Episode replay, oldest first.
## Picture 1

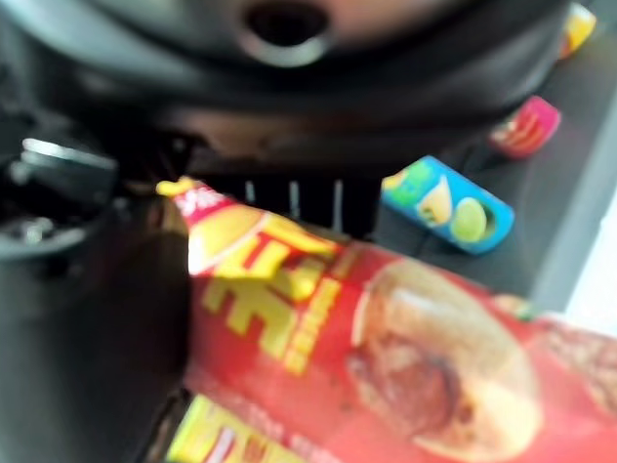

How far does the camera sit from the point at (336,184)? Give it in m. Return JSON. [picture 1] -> {"estimate_m": 0.098}
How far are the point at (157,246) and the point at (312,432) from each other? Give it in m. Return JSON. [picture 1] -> {"estimate_m": 0.059}
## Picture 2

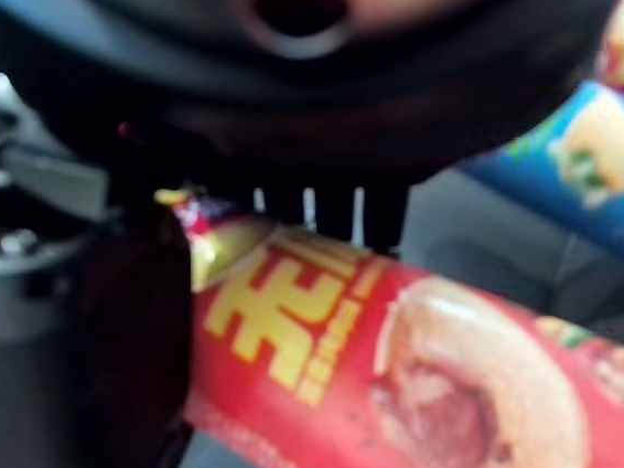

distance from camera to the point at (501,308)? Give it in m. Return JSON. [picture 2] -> {"estimate_m": 0.074}
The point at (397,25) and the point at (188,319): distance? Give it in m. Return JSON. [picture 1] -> {"estimate_m": 0.079}
